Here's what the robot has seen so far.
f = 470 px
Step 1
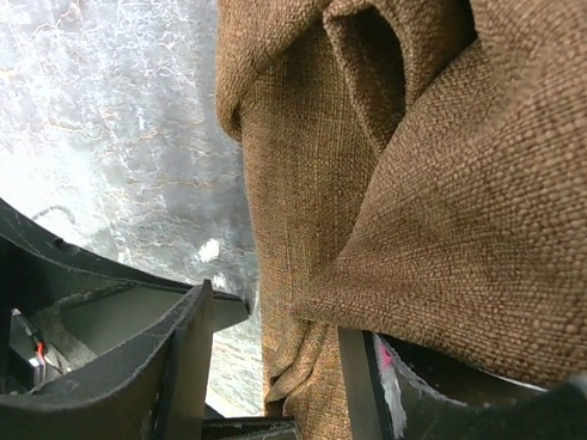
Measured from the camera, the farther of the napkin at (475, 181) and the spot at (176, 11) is the spot at (176, 11).
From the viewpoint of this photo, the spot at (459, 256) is 9.7 cm away.
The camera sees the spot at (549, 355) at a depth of 8.1 cm.
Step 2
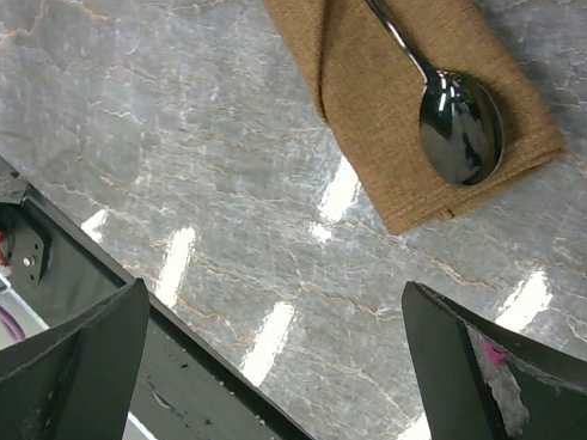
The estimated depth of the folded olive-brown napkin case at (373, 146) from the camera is 23.9 cm.
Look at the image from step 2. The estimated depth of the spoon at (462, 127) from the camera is 19.7 cm.
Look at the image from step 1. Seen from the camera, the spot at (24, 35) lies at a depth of 23.3 cm.
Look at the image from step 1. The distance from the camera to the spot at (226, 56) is 12.7 cm.
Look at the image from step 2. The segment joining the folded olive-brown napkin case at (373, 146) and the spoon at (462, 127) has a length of 5.1 cm.
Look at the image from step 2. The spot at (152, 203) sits 36.0 cm from the camera.
